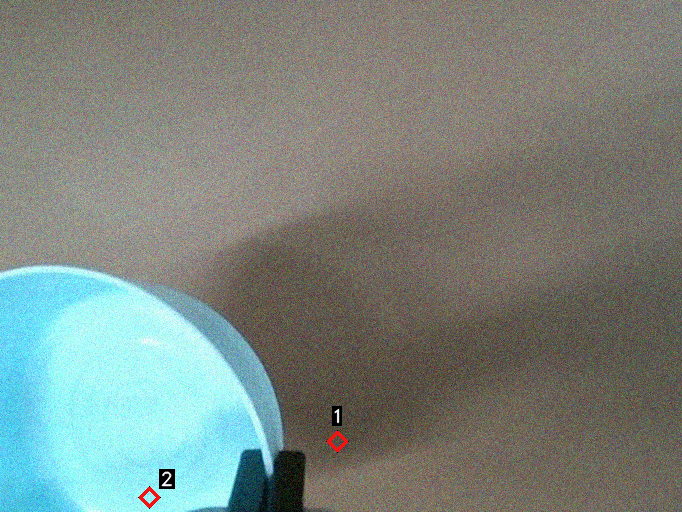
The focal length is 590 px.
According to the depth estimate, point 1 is 28.3 centimeters from the camera.
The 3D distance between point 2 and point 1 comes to 11.4 centimeters.
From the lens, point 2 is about 18.7 centimeters away.
